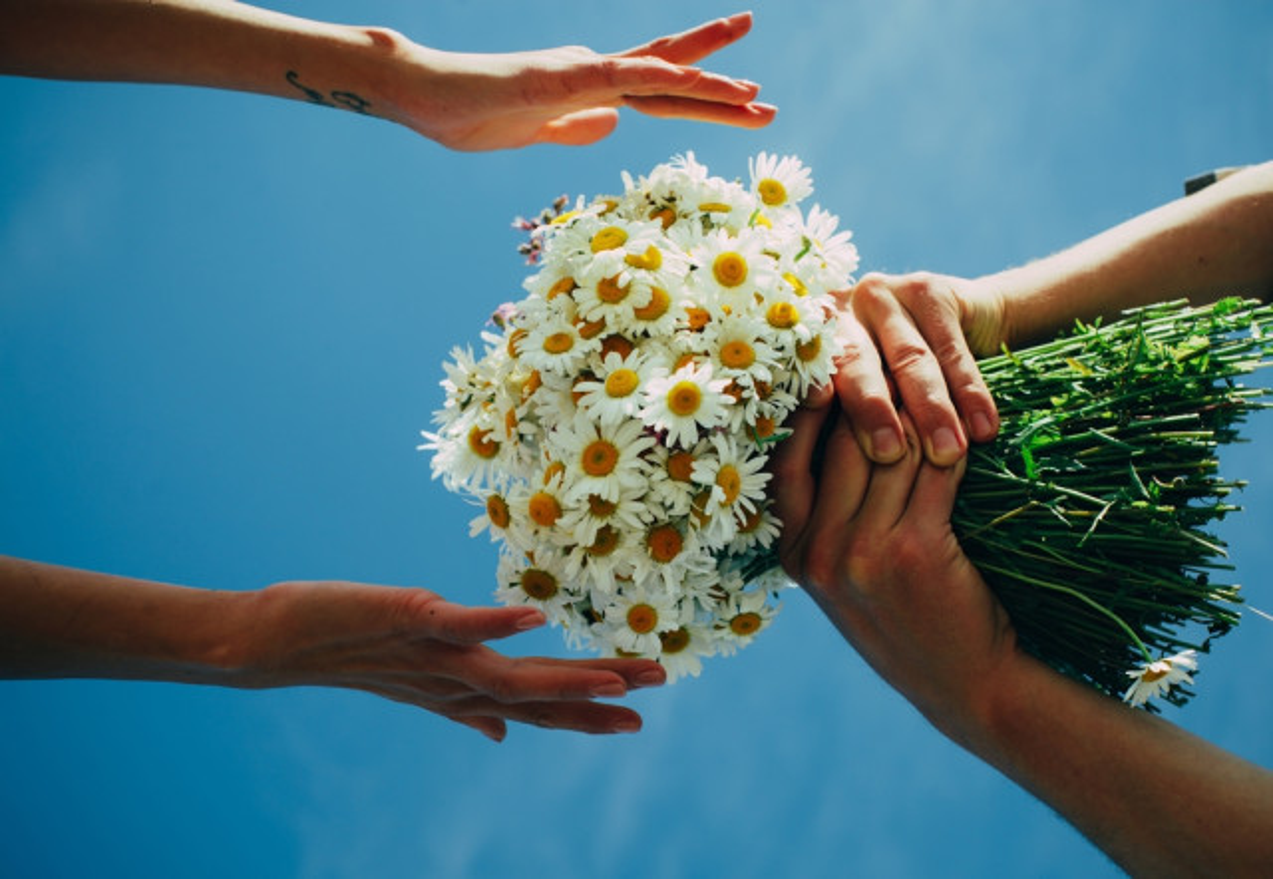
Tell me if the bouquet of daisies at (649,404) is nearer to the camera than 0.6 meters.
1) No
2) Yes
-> 2)
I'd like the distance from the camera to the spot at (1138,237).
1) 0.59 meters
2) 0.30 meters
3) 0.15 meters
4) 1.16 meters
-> 1)
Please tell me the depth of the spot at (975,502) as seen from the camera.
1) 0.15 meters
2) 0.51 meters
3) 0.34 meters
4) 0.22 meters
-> 2)
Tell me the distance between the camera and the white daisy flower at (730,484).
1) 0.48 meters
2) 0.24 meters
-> 1)
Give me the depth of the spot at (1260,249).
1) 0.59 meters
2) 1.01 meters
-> 1)
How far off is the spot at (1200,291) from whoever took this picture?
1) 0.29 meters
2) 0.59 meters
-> 2)
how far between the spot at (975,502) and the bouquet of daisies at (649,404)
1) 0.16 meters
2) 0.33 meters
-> 1)
